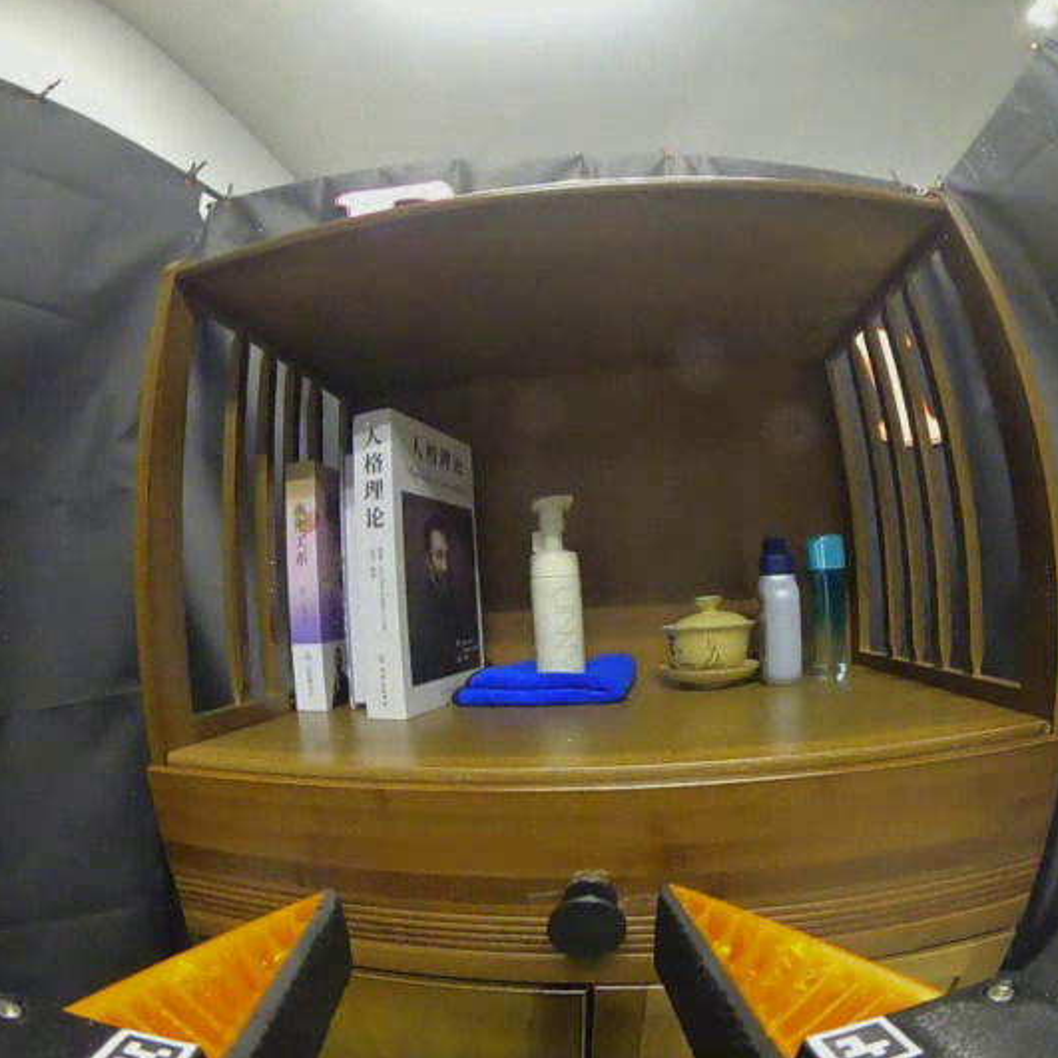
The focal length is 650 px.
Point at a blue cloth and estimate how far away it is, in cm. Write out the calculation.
Position in the image: (513, 684)
Edges: (458, 690), (635, 676)
Apparent size = sqrt((635 - 458)^2 + (690 - 676)^2) = 178 px
Actual size: about 14.1 cm
Depth = focal length * actual size / apparent size = 650 * 14.1 / 178 = 51.5 cm
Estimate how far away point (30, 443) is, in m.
0.774
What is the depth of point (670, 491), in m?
0.616
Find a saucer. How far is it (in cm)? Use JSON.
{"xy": [734, 674], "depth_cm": 48.8}
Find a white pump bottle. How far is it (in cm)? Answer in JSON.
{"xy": [556, 564], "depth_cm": 53.5}
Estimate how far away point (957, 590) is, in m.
0.409
